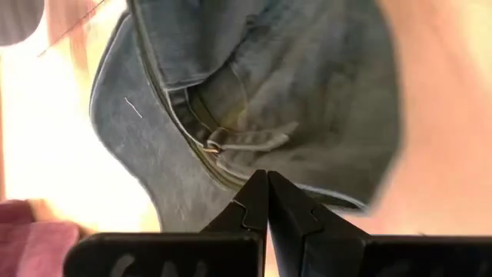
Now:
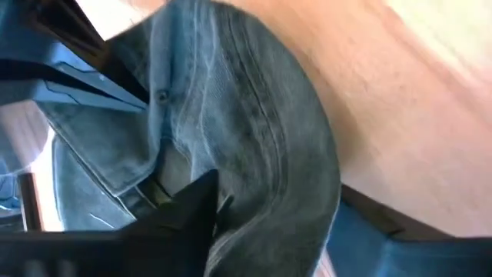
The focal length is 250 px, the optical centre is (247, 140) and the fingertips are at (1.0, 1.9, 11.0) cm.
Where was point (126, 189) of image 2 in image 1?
[177, 88]
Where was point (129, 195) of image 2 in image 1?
[177, 94]
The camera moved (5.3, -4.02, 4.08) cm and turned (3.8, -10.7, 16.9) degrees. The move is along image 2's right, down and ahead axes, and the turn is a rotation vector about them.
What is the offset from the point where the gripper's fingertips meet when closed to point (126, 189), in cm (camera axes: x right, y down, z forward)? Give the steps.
Match in image 1: (177, 88)
Lens distortion: small
Corrected for the turn = (177, 88) rotated by (-3.8, 10.7, -16.9) degrees = (216, 121)
Shift in x = 216 − 126 = 90 px
Pixels from centre = 216 − 247 = -31 px
Depth = (focal length × move right − pixels from centre × move ahead) / shift = (250 × 5.3 − (-31) × 4.08) / 90 = (1325 − (-126.48)) / 90 = 1451.48 / 90 = 16.1 cm
Right of the camera = (x − centre x) × depth / focal length = (126 − 247) × 16.1 / 250 = -7.8 cm
Down from the camera = (y − centre y) × depth / focal length = (189 − 140) × 16.1 / 250 = 3.2 cm
Offset = (right, down, depth) − fingertips = (-7.8, 3.2, 16.1) − (1.0, 1.9, 11.0) = (-8.8, 1.3, 5.1) cm
Between the fingers? no
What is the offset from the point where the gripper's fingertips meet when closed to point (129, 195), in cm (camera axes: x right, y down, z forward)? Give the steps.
Match in image 1: (177, 94)
Lens distortion: small
Corrected for the turn = (177, 94) rotated by (-3.8, 10.7, -16.9) degrees = (218, 127)
Shift in x = 218 − 129 = 89 px
Pixels from centre = 218 − 247 = -29 px
Depth = (focal length × move right − pixels from centre × move ahead) / shift = (250 × 5.3 − (-29) × 4.08) / 89 = (1325 − (-118.32)) / 89 = 1443.32 / 89 = 16.2 cm
Right of the camera = (x − centre x) × depth / focal length = (129 − 247) × 16.2 / 250 = -7.6 cm
Down from the camera = (y − centre y) × depth / focal length = (195 − 140) × 16.2 / 250 = 3.6 cm
Offset = (right, down, depth) − fingertips = (-7.6, 3.6, 16.2) − (1.0, 1.9, 11.0) = (-8.6, 1.7, 5.2) cm
Between the fingers? no
